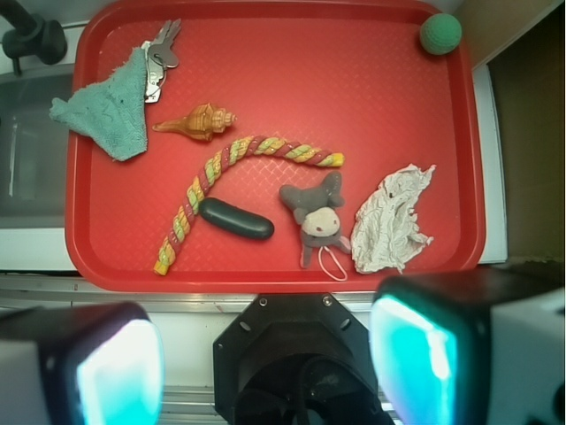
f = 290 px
How far away does the spot at pixel <183, 157> sit from the point where this was shot (millimetres)? Number only.

280

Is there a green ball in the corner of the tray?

Yes, there is.

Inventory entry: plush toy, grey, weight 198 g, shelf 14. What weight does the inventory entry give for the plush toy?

The entry gives the plush toy's weight as 198 g.

Tell me the distance from the camera to the spot at pixel <359, 243>. In millimetres, please. Number only.

265

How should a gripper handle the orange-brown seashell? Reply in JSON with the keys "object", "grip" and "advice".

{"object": "seashell", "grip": "gentle", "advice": "Hold it around the wider part and avoid squeezing hard, as it may chip or crack."}

What's the z-distance of the tray at <266, 266> from the camera (millimetres)? Number only.

273

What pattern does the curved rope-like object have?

It has twisted, spiralling bands of yellow and a reddish colour.

